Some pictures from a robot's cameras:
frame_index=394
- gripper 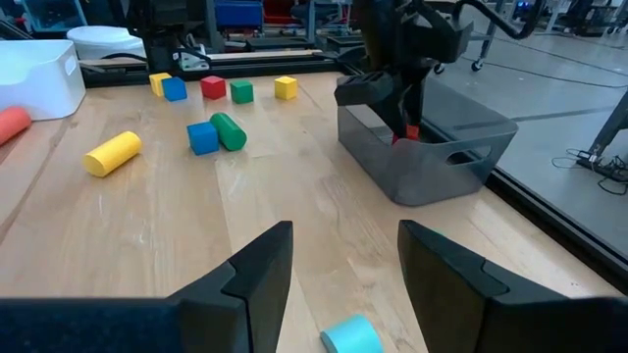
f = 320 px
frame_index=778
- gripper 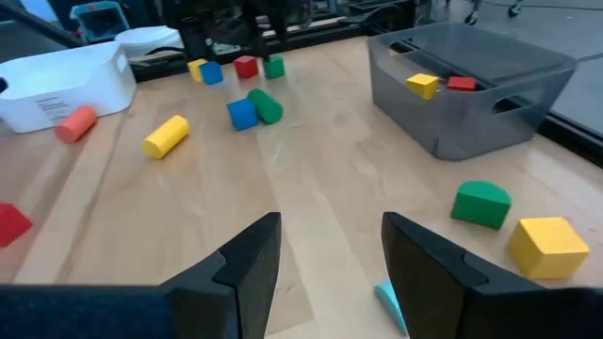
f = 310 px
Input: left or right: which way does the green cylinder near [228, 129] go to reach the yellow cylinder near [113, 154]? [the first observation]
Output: Left
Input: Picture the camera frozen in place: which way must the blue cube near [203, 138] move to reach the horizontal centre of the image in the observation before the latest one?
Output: Right
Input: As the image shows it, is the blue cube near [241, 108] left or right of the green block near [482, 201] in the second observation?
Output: Left
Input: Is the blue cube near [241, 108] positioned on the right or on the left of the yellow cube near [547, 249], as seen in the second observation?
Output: Left
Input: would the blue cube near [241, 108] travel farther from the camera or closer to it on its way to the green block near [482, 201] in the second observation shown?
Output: Closer
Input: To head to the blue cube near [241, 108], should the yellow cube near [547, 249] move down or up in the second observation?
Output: Up
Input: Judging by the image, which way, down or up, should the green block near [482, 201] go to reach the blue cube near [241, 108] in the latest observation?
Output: Up
